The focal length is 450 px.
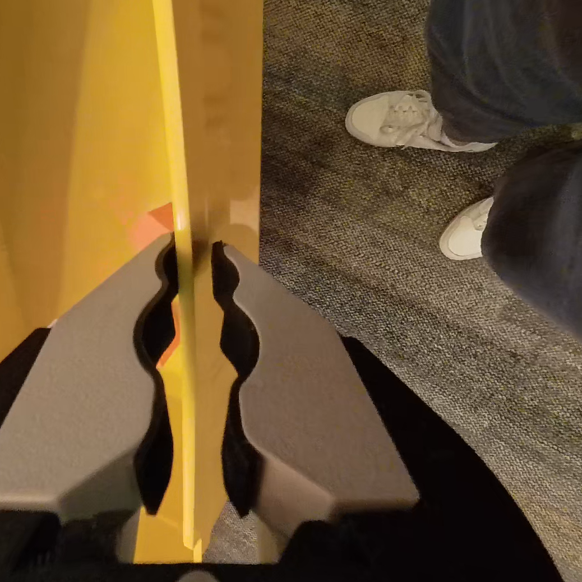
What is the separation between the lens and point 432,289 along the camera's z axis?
1054 mm

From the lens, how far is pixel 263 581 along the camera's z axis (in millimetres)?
52

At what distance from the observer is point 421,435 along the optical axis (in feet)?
0.261

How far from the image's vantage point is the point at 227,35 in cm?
14.1

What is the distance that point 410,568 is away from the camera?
61 millimetres

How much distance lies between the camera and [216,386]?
0.170 meters

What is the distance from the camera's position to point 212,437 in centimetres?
17.7

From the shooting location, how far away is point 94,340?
0.286 feet

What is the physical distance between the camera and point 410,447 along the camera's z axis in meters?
0.077
